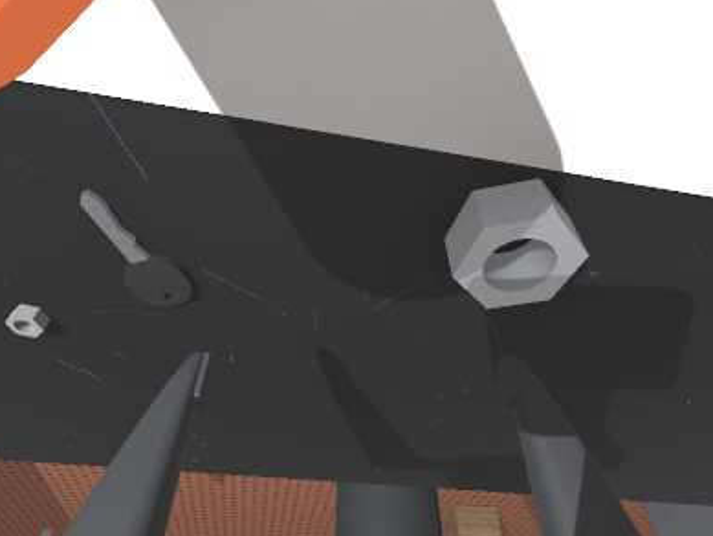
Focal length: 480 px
depth margin the nut at (523, 265) over point (76, 94) = 35 mm
estimated depth of point (539, 191) = 156 mm
point (65, 250) camera depth = 182 mm
camera-to-key at (142, 268) distance = 184 mm
farther of point (409, 208) and point (33, 435) = point (33, 435)
point (482, 215) z distance from camera = 154 mm
point (616, 465) depth = 313 mm
